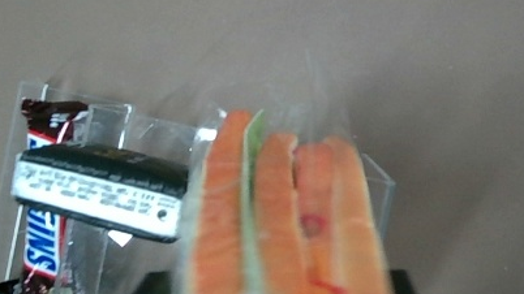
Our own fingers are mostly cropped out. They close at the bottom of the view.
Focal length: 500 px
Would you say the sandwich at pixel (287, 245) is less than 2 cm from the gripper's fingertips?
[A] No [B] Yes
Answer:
A
